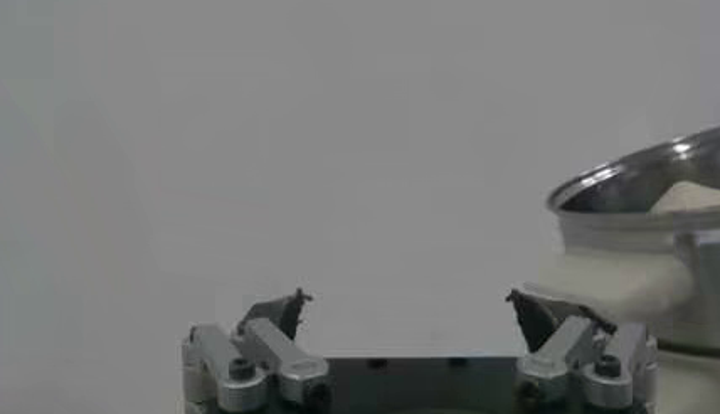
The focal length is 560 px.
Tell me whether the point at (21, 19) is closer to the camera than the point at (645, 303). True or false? False
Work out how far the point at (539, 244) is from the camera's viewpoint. 67 centimetres
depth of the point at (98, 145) 61 centimetres
